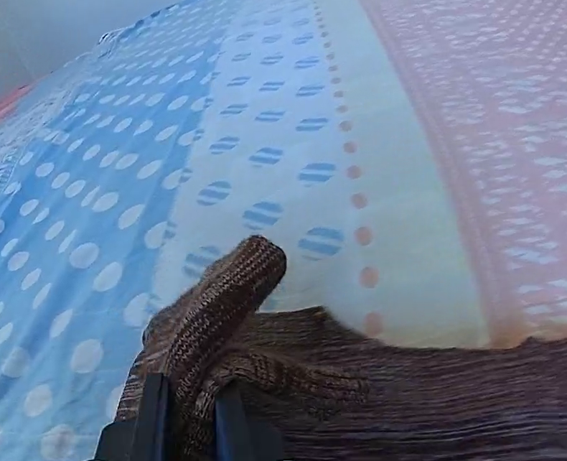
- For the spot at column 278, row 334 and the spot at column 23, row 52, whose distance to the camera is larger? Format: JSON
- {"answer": "spot at column 23, row 52"}
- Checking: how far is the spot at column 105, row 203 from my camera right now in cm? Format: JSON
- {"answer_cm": 43.8}
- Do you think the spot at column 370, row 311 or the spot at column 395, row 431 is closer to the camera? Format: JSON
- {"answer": "spot at column 395, row 431"}
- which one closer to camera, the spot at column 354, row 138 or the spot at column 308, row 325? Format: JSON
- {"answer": "spot at column 308, row 325"}
